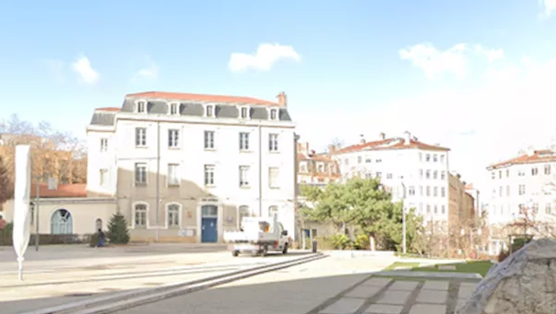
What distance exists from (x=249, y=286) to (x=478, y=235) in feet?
93.4

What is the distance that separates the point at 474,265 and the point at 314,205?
20.1 metres

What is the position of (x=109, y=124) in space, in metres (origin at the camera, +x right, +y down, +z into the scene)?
(-15.90, -2.93, 48.91)

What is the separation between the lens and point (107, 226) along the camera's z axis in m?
42.4

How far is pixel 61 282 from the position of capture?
42.3 feet

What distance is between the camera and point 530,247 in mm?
8120

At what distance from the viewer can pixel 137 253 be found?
98.1 ft

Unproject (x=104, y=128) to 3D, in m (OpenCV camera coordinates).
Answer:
(-15.94, -2.44, 47.70)

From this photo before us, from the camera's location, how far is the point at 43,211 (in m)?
43.0

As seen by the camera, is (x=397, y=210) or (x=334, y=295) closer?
(x=334, y=295)

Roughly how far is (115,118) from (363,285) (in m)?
36.4

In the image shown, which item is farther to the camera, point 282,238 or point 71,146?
point 71,146

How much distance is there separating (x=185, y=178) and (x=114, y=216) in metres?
7.93

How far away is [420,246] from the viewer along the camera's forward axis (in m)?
35.2

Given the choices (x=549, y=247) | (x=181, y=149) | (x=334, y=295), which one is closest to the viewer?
(x=549, y=247)

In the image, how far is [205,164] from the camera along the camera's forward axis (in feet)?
152

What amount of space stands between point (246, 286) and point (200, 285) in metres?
1.28

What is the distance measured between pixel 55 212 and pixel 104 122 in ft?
32.9

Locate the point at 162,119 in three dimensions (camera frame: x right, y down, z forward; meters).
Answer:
(-10.24, -3.16, 45.99)

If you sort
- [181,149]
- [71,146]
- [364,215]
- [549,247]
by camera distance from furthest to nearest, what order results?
1. [71,146]
2. [181,149]
3. [364,215]
4. [549,247]

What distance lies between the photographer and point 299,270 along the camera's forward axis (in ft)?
64.9

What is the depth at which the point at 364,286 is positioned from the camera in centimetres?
1413

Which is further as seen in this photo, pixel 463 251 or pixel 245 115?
pixel 245 115
